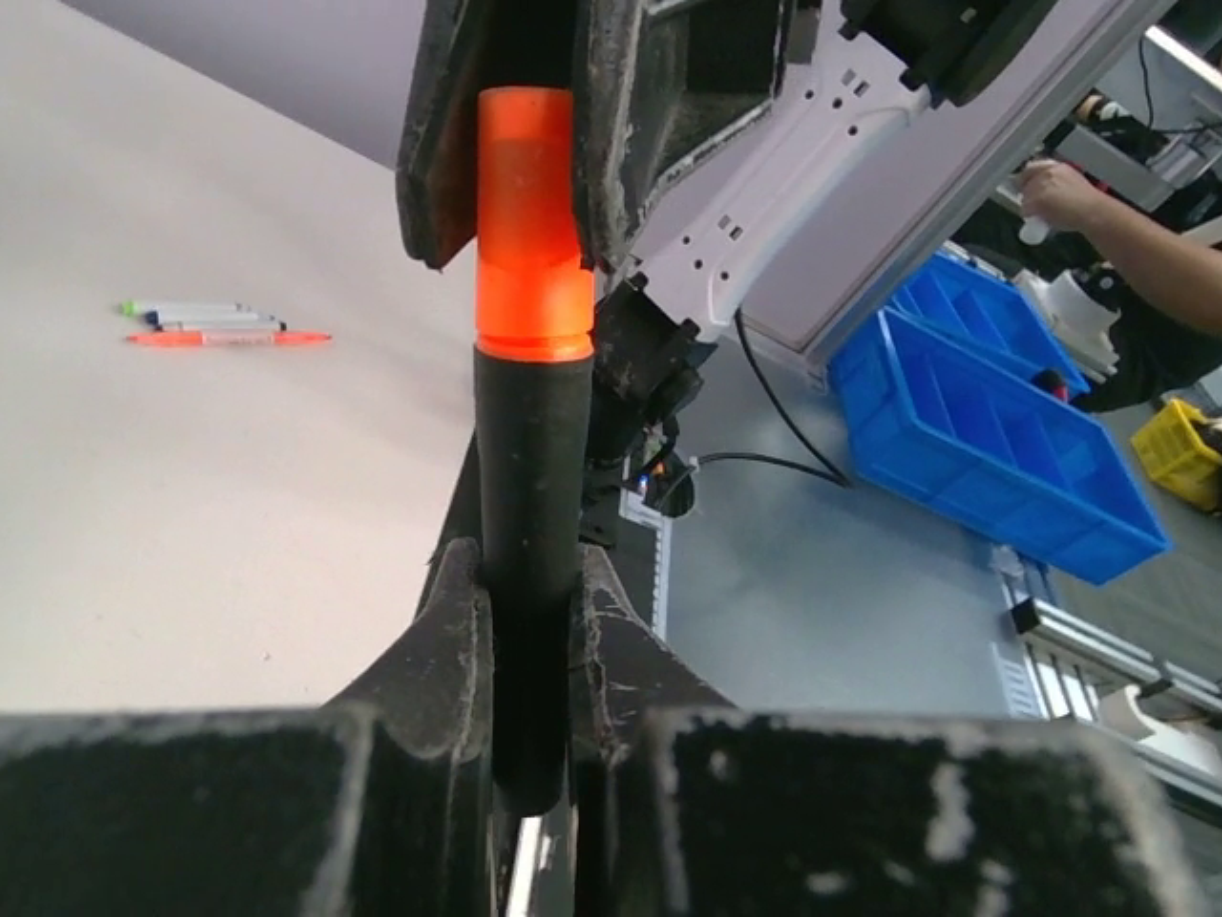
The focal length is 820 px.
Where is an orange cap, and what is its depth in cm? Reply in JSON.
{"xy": [533, 281], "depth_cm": 10.8}
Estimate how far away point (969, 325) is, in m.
1.12
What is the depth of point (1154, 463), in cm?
390.8
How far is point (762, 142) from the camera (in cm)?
49.6
